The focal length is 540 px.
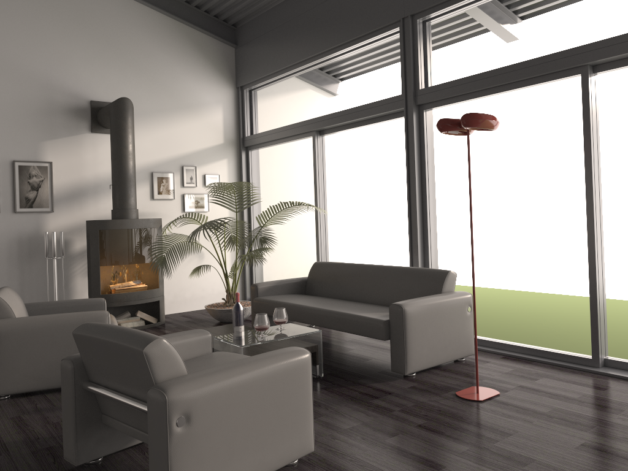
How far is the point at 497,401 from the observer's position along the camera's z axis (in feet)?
11.0

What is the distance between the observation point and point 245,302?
660 cm

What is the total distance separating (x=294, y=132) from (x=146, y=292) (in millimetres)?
2581

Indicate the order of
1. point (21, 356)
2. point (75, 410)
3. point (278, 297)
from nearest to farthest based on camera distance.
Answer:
point (75, 410) → point (21, 356) → point (278, 297)

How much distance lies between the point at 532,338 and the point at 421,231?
139 centimetres

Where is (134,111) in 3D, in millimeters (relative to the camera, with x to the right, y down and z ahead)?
(-2255, -1289, 6832)

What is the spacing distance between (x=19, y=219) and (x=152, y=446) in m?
4.78

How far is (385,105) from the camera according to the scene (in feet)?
18.0

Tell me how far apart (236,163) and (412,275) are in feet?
12.5

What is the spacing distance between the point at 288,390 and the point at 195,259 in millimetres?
4991

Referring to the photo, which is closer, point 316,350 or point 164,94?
point 316,350

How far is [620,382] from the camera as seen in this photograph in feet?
12.0

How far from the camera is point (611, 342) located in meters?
4.75

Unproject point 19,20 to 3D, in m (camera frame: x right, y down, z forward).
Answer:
(-3.28, -2.16, 6.06)

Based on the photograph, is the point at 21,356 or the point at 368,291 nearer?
the point at 21,356

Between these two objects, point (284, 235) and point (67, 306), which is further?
point (284, 235)

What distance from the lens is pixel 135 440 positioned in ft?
9.22

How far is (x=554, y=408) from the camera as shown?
3209mm

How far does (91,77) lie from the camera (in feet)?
21.4

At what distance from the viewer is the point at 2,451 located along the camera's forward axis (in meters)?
2.86

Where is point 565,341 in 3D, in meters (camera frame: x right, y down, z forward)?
(2.25, 1.13, 4.85)

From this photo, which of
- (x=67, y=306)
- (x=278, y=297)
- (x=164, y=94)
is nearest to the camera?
(x=67, y=306)

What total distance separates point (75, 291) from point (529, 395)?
507cm
